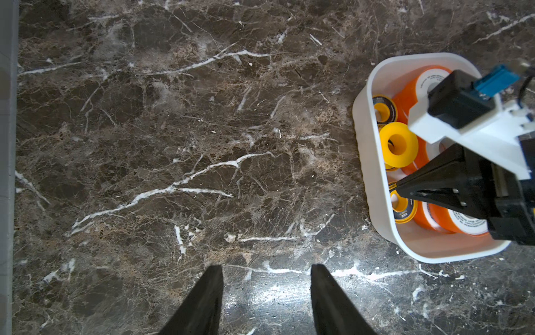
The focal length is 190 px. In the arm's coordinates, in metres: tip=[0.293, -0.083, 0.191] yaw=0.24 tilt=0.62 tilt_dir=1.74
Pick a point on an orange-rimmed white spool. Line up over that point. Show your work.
Orange-rimmed white spool: pixel (463, 223)
Going straight down, the gripper lands at: (259, 224)
Offset right in the image ≈ 0.257 m
Offset up in the image ≈ 0.005 m
Image right, in the arm's axes = (cos(yaw), sin(yaw)) = (cos(0.24), sin(0.24)) = (0.971, 0.238)
Image up, in the arm's axes = (-sin(yaw), cos(yaw)) = (-0.238, 0.971)
Move = offset right * image right + offset up * image up = 0.257 * (0.971, 0.238) + 0.005 * (-0.238, 0.971) = (0.248, 0.066) m
Target = tip + move = (0.293, -0.083) + (0.248, 0.066) = (0.541, -0.017) m
Length of the move = sqrt(0.248^2 + 0.066^2) = 0.257 m
Lined up already (within 0.02 m)? 0.257 >= 0.02, so no
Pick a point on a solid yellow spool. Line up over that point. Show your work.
Solid yellow spool: pixel (399, 144)
Going straight down, the gripper lands at: (259, 224)
Offset right in the image ≈ 0.194 m
Offset up in the image ≈ 0.105 m
Image right, in the arm's axes = (cos(yaw), sin(yaw)) = (cos(0.24), sin(0.24)) = (0.971, 0.238)
Image up, in the arm's axes = (-sin(yaw), cos(yaw)) = (-0.238, 0.971)
Move = offset right * image right + offset up * image up = 0.194 * (0.971, 0.238) + 0.105 * (-0.238, 0.971) = (0.163, 0.148) m
Target = tip + move = (0.293, -0.083) + (0.163, 0.148) = (0.456, 0.065) m
Length of the move = sqrt(0.163^2 + 0.148^2) = 0.220 m
Lined up already (within 0.02 m)? 0.220 >= 0.02, so no
